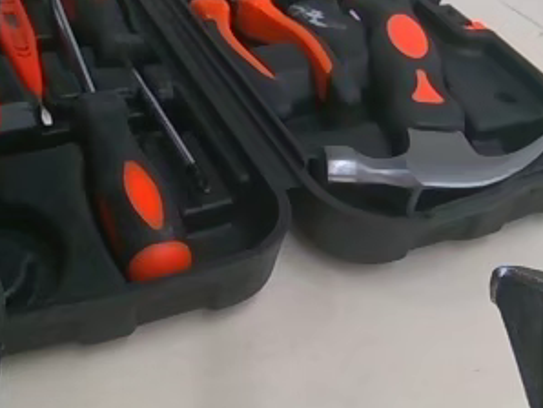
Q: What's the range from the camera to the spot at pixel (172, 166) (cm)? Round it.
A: 27
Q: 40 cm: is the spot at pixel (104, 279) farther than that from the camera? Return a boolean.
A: false
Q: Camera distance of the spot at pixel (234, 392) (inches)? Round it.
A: 9
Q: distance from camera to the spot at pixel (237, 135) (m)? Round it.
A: 0.27
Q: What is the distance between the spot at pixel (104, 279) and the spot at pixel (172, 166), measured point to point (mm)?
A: 63
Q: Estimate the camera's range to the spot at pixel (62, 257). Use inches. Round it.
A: 9
